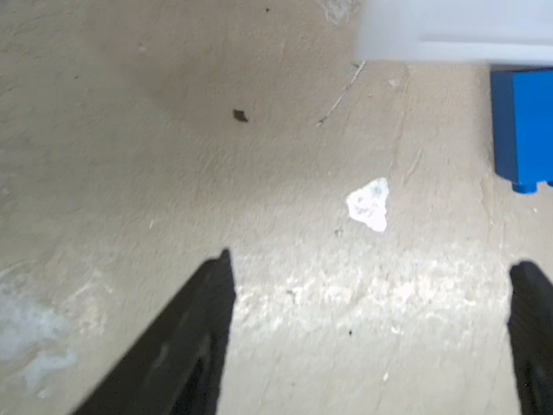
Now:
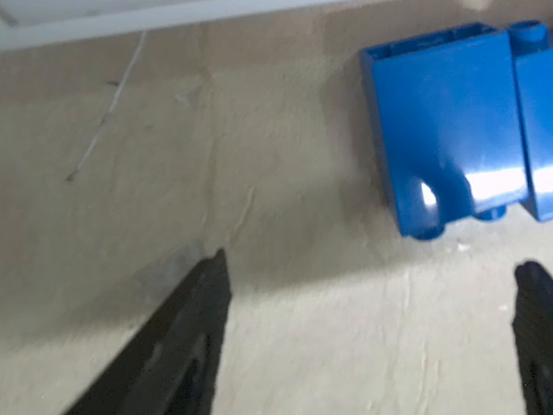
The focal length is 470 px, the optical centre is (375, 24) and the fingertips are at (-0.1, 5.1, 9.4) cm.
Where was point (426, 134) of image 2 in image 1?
[535, 126]
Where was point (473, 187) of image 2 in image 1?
out of view
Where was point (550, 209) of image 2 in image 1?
out of view
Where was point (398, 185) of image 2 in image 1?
[519, 154]
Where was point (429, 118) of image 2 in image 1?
[538, 116]
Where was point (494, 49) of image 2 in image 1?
out of view
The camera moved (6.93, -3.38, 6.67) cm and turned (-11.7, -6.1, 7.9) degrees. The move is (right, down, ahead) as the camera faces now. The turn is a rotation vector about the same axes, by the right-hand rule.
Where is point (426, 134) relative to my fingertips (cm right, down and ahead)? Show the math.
Same point in image 1: (535, 126)
Lens distortion: small
With the camera's turn undone = (535, 126) rotated by (11.7, 6.1, -7.9) degrees = (596, 4)
Disparity in x = 596 - 426 = 170 px
Pixels from centre = 596 - 375 = 221 px
Depth = (focal length · move right - pixels from centre · move ahead) / disparity = (470 · 6.93 - 221 · 6.67) / 170 = (3257.1 - 1474.07) / 170 = 1783.03 / 170 = 10.5 cm
Right of the camera ≈ 1.1 cm
Down from the camera ≈ 2.3 cm
From the fingertips = (right, down, depth) - fingertips = (1.1, 2.3, 10.5) - (-0.1, 5.1, 9.4) = (1.2, -2.8, 1.1) cm
Between the fingers? no
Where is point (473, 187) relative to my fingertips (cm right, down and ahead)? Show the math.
Same point in image 1: out of view, so can't triangulate
Estimated depth ≈ 10.8 cm
Right of the camera ≈ 2.3 cm
Down from the camera ≈ 3.5 cm
From the fingertips = (right, down, depth) - fingertips = (2.3, 3.5, 10.8) - (-0.1, 5.1, 9.4) = (2.4, -1.6, 1.4) cm
Between the fingers? no
